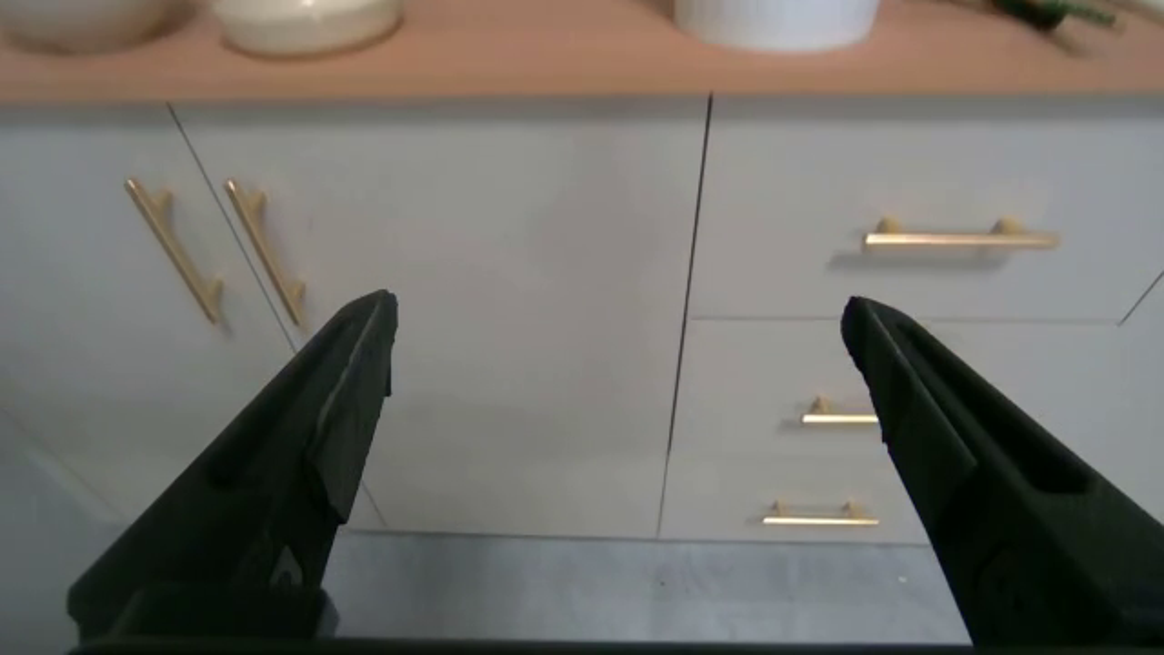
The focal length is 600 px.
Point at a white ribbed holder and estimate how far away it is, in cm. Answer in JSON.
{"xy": [724, 28], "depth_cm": 39.6}
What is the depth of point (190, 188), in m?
0.455
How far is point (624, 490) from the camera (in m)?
0.765
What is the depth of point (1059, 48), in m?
0.402
